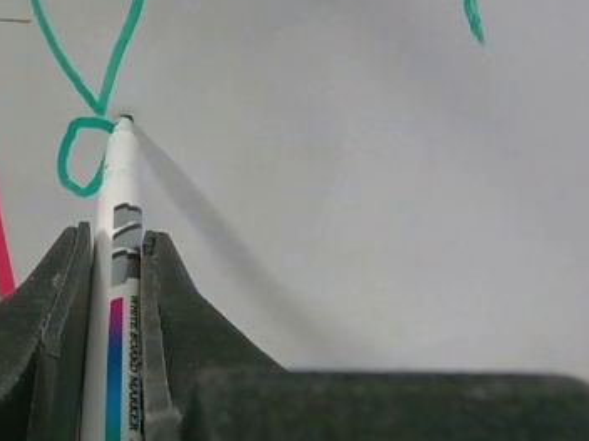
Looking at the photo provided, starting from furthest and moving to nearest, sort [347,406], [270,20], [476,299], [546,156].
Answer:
[476,299], [546,156], [270,20], [347,406]

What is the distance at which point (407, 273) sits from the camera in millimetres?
220

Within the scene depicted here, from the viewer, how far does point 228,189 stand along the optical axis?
20.1 centimetres

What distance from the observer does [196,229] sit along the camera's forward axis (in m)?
0.209

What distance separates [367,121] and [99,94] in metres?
0.069

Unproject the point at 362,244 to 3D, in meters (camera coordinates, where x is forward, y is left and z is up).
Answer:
(0.214, -0.018, -0.006)

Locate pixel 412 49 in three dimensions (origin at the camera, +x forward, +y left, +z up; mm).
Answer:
(179, -27, 41)

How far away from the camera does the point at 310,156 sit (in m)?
0.196

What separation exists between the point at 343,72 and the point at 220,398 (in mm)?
155

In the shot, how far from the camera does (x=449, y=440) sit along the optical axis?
0.034 meters

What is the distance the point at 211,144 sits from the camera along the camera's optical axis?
0.193m

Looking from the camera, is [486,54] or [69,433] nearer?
[69,433]

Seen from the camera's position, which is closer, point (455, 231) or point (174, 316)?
point (174, 316)

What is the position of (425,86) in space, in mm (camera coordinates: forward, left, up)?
(185, -31, 33)

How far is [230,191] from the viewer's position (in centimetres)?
20.2

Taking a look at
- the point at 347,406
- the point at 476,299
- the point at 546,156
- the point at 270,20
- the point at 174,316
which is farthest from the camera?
the point at 476,299

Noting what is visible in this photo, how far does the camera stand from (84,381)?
10.8cm

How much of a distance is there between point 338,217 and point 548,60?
6.5 cm

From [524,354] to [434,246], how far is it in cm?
5.2

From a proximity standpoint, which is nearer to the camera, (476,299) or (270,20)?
(270,20)

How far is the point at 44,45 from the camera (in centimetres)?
17.3

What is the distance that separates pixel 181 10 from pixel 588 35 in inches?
3.69

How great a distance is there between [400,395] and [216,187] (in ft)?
0.552
